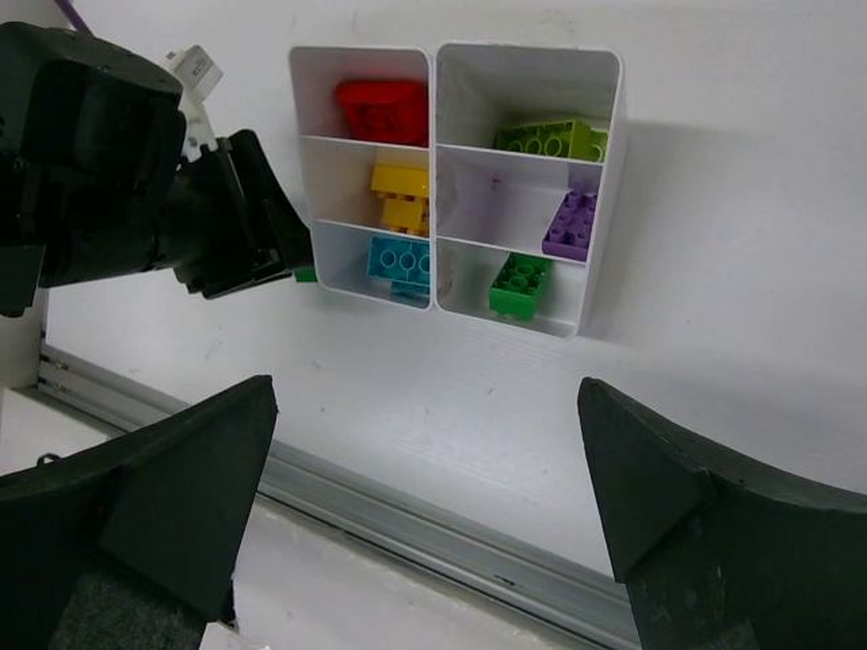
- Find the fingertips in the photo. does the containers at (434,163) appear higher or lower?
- higher
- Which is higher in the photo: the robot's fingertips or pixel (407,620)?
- the robot's fingertips
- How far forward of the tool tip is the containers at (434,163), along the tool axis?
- 7.2 inches
